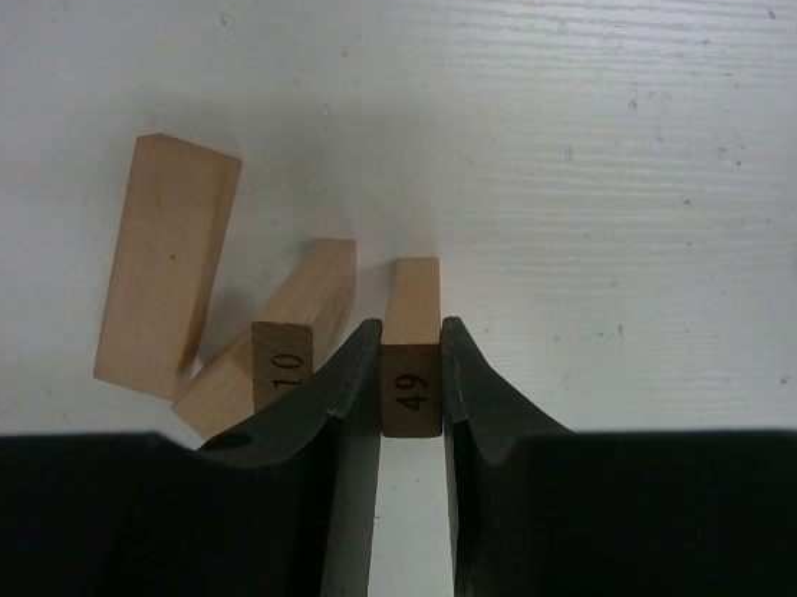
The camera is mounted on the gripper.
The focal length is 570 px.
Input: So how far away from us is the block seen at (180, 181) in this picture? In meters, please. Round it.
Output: 0.18m
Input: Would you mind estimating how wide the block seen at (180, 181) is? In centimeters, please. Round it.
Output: 3cm
